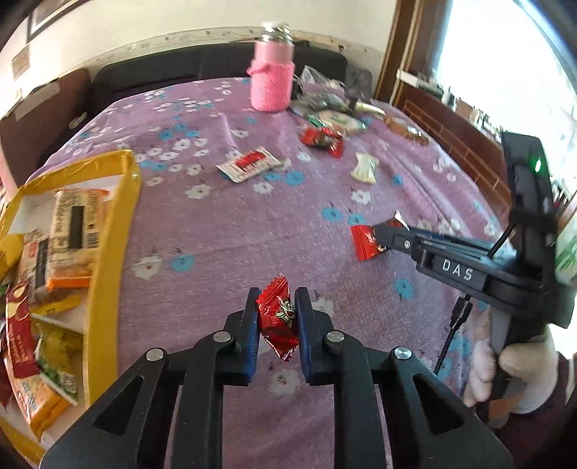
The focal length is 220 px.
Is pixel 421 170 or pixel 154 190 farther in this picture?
pixel 421 170

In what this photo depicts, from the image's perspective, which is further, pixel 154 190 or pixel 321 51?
pixel 321 51

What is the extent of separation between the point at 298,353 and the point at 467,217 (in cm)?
31.8

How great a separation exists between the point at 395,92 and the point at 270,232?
60.82 inches

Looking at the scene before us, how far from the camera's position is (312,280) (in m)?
0.173

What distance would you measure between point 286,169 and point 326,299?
0.162 m

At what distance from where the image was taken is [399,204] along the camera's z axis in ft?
0.811

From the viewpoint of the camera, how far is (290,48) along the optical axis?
0.291 m

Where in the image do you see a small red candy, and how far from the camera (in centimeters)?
[277, 321], 9.9 centimeters

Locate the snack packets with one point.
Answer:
(71, 231)

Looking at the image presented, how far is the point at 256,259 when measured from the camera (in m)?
0.179

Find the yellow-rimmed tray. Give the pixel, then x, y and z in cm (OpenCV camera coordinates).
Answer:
[108,245], at (-12.3, 0.7, 12.7)

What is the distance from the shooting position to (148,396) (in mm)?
43

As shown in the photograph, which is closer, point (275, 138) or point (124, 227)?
point (124, 227)

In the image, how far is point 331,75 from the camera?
1.142 m

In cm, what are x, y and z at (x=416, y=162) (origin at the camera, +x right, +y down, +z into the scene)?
(24.5, -13.0, 32.0)

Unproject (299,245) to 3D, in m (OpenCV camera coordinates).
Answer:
(0.019, 0.007, 0.193)

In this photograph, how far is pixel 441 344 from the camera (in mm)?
138

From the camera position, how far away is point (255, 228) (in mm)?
200

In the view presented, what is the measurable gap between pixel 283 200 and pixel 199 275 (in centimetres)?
11.3
